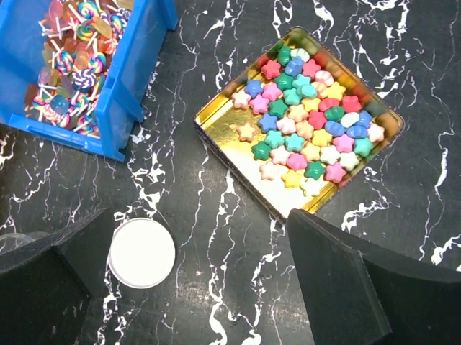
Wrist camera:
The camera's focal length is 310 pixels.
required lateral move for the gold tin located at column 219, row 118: right
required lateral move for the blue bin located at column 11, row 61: left
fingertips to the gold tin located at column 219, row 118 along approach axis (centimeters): 22.9
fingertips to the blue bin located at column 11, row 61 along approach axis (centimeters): 24.4
